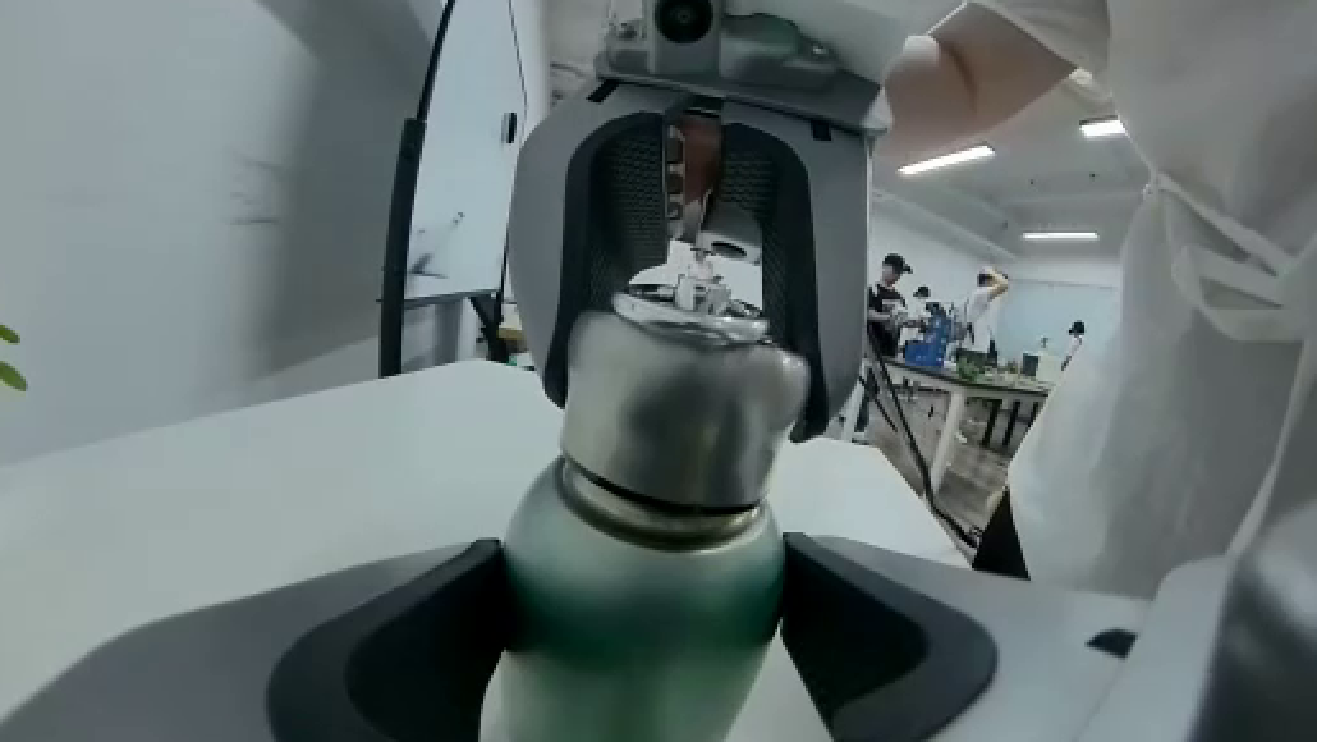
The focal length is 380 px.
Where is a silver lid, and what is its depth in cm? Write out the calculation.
Position in the image: (689, 390)
Opposite edges: (658, 506), (696, 333)
Apparent span = √((696 - 658)² + (506 - 333)²) = 177 px
Real span ≈ 3.8 cm
Depth = focal length · real span / apparent span = 380 · 3.8 / 177 = 8.2 cm
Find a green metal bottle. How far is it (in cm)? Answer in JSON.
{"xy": [635, 653], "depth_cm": 7.7}
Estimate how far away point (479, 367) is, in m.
0.546
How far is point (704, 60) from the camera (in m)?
0.109
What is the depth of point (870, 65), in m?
0.104
